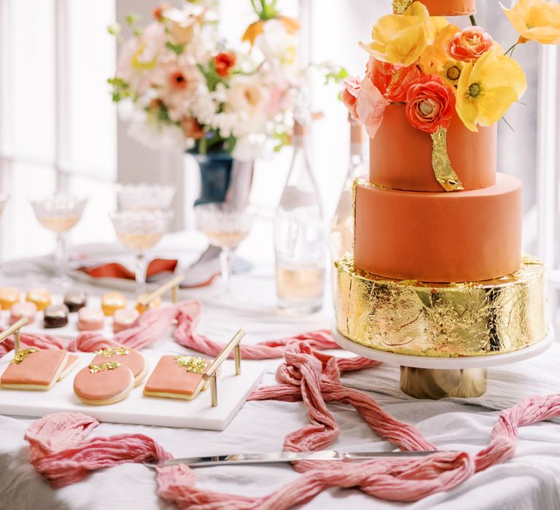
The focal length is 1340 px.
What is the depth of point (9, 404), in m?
1.531
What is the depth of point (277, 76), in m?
2.032
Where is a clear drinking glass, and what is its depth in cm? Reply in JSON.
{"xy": [224, 232], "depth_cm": 196.6}
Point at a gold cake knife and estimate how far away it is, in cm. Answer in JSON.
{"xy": [286, 458], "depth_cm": 140.0}
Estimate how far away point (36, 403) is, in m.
1.531
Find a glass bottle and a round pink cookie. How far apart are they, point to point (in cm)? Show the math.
Glass bottle: at (300, 234), depth: about 193.3 cm
Round pink cookie: at (103, 385), depth: about 153.4 cm
Gap across the image: about 29.1 cm
Depth gap = 193.3 - 153.4 = 39.9 cm
Distance = sqrt(gap across the image^2 + depth gap^2) = sqrt(29.1^2 + 39.9^2) = 49.4 cm
